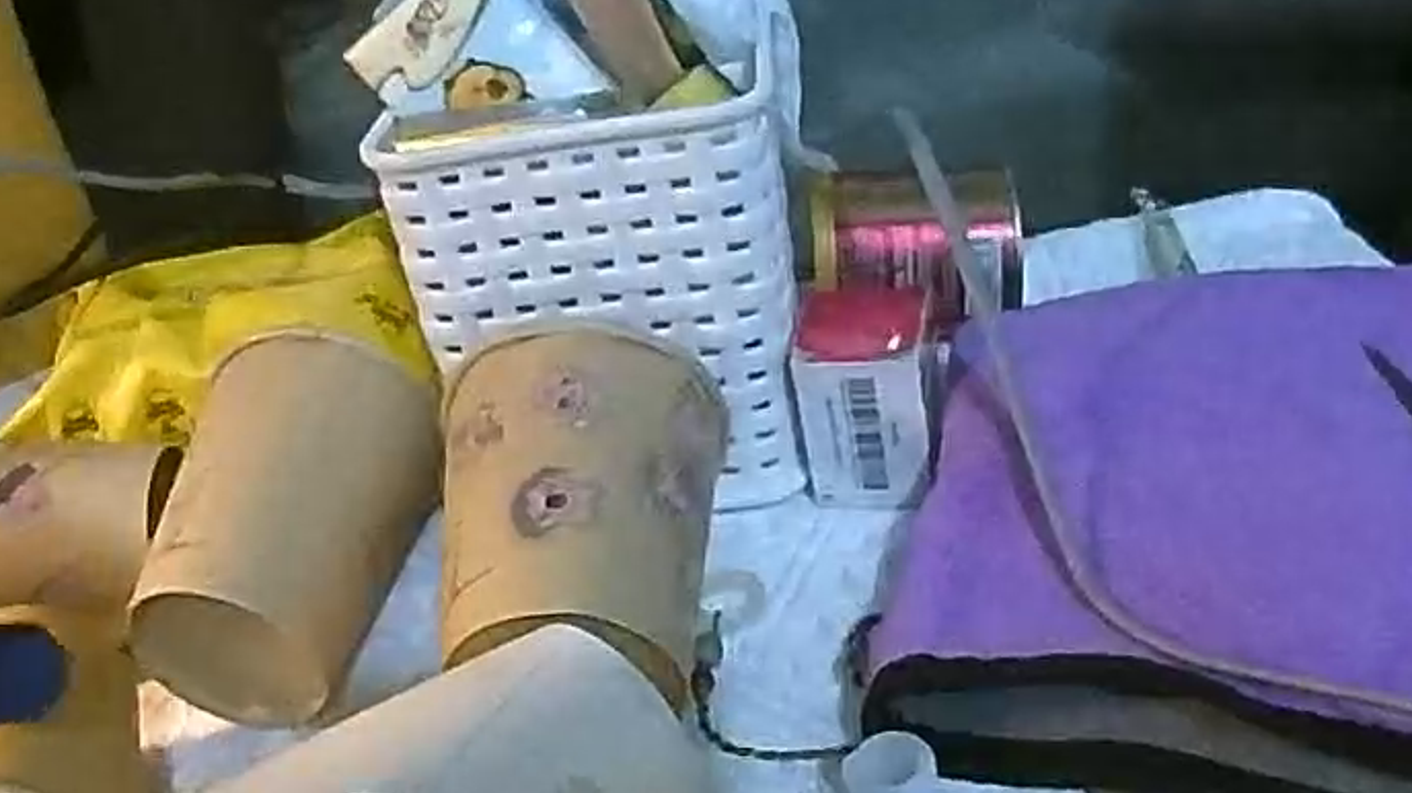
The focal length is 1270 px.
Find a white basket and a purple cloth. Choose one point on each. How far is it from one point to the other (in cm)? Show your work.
White basket: pixel (625, 222), depth ~ 29.4 cm
Purple cloth: pixel (1242, 481), depth ~ 27.6 cm
Difference across the image ~ 15.4 cm
Depth difference = 29.4 - 27.6 = 1.8 cm
Total distance = sqrt(difference across the image**2 + depth difference**2) = sqrt(15.4**2 + 1.8**2) = 15.5 cm
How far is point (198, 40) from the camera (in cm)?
37.9
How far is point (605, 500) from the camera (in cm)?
26.2
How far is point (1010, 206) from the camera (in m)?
0.367
